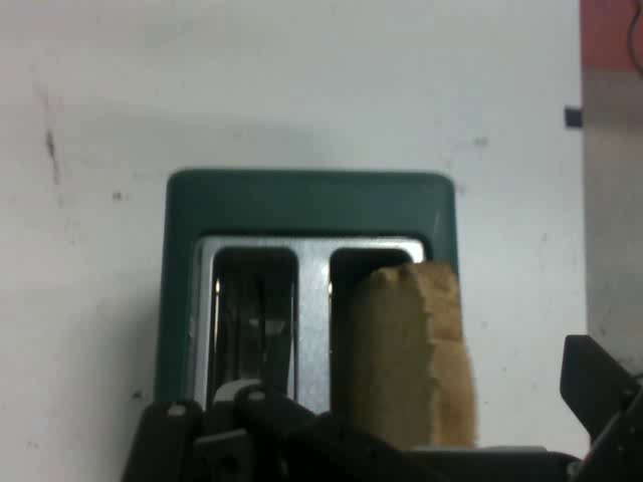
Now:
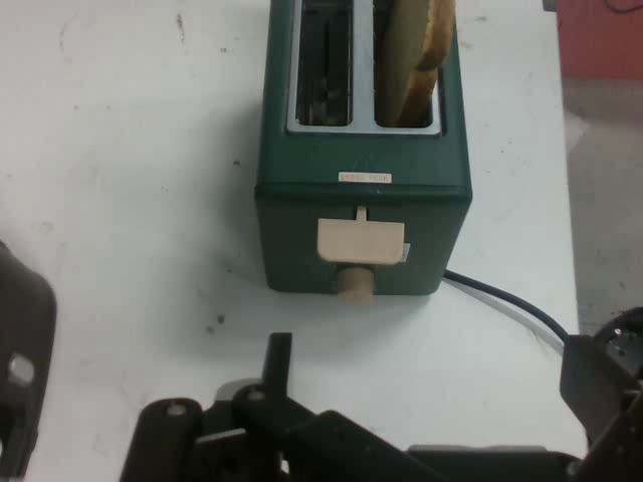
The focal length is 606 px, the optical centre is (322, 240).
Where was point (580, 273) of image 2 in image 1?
hidden
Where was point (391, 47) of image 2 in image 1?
[362, 361]
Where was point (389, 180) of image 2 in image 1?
out of view
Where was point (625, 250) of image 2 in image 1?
[610, 286]
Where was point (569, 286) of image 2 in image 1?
out of view
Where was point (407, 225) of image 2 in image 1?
out of view
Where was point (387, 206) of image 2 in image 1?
out of view
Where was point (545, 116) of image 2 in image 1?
[566, 307]
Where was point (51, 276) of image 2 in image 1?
out of view
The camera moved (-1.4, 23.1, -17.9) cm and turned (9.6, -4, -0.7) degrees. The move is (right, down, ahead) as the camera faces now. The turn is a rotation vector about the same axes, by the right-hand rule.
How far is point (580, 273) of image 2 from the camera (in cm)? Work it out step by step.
Same point in image 1: hidden, so can't triangulate
Estimated depth ~ 112.1 cm
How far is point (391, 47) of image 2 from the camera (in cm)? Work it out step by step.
Same point in image 1: (362, 361)
Lens distortion: small
Without the rotation = (362, 361) rotated by (-9.6, 4, 0.7) degrees = (406, 473)
Parallax in y = 473 - 47 = 426 px
Pixels from centre = 473 - 240 = 233 px
Depth = (focal length * move down - pixels from centre * move ahead) / parallax = (606 * 23.1 - 233 * (-17.9)) / 426 = (13998.6 - (-4170.7)) / 426 = 18169.3 / 426 = 42.7 cm
